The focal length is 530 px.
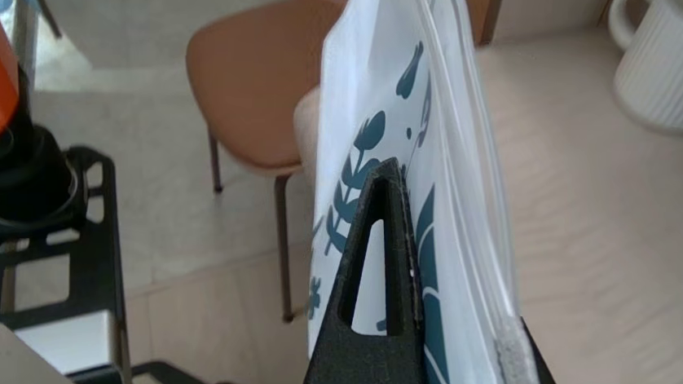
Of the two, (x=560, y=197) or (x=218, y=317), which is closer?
(x=560, y=197)

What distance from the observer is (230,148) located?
826mm

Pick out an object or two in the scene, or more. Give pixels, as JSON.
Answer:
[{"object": "printed bag", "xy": [392, 37]}]

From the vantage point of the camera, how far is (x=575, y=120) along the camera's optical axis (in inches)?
16.94

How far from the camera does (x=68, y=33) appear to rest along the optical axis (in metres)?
1.815

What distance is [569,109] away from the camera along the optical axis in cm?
43.7

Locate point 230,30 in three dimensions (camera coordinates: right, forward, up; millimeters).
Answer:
(-207, 987, 302)

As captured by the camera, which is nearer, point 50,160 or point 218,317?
point 50,160

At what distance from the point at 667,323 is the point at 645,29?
224 millimetres

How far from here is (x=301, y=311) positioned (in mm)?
1146

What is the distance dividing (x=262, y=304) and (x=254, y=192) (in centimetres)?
31.9

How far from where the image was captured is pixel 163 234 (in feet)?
4.208

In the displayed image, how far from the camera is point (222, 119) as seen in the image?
85.1 centimetres

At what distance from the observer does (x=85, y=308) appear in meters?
0.485

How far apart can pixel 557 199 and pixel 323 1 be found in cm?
78.2

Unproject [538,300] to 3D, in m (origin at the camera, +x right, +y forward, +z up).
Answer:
(0.125, 0.326, -0.068)

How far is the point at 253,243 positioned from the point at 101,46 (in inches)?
38.63

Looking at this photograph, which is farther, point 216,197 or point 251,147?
point 216,197
